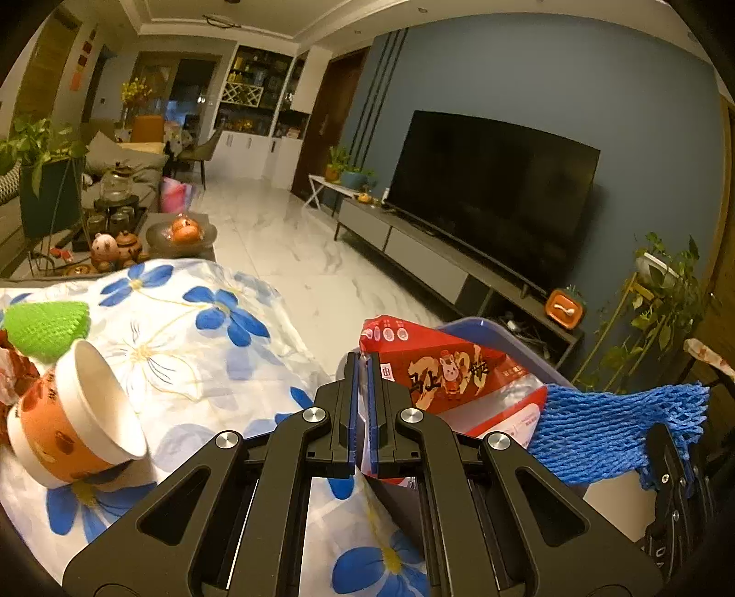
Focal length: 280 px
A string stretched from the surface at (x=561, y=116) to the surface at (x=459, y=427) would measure 183.6 cm.
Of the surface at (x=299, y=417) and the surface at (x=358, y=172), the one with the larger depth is the surface at (x=358, y=172).
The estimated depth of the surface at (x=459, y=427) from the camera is 13.8 cm.
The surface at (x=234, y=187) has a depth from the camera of 328.6 cm.
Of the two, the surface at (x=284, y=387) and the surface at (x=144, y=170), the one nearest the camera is the surface at (x=284, y=387).
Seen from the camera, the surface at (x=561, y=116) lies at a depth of 109.1 cm.
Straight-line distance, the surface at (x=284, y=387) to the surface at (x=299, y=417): 15.2 cm.
